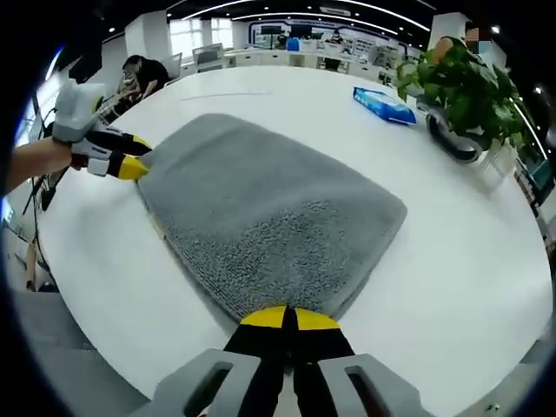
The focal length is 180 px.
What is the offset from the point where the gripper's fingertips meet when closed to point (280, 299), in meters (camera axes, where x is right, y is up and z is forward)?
(-0.015, 0.007, -0.017)

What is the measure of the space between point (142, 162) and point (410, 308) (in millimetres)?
365

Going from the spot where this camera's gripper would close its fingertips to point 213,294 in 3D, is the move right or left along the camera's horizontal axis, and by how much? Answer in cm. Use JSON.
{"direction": "left", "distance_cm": 6.3}

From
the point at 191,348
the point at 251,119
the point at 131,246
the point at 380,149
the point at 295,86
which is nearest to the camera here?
the point at 191,348

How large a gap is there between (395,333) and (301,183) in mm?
155

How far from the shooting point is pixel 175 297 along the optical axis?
0.397 feet

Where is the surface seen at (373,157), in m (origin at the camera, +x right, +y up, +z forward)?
(0.127, 0.095, 0.232)

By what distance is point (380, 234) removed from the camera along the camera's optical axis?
137mm

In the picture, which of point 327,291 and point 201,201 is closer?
point 327,291

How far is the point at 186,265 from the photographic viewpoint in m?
0.137

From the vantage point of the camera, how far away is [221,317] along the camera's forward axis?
115 mm

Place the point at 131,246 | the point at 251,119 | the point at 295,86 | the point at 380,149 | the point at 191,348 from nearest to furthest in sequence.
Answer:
1. the point at 191,348
2. the point at 131,246
3. the point at 380,149
4. the point at 251,119
5. the point at 295,86

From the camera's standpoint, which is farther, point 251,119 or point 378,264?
point 251,119

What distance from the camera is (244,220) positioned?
14.3 centimetres

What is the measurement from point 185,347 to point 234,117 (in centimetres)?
29.9

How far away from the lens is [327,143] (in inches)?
9.59

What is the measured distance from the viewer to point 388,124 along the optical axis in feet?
1.043

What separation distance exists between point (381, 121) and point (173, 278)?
458 millimetres

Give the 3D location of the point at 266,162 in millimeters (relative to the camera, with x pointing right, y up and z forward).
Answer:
(-21, 64, 185)

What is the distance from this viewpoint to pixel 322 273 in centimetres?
12.0

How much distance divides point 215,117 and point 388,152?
0.289 m

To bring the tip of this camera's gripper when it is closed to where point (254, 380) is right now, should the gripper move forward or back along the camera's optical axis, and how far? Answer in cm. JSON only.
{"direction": "back", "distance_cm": 8.2}

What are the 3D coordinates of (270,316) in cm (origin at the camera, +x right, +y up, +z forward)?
(-0.9, -5.2, 9.2)

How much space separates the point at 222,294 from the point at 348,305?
9.2 centimetres

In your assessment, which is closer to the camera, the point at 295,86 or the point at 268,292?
the point at 268,292

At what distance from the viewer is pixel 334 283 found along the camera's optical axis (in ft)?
0.380

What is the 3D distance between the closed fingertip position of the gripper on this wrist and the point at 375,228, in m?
0.082
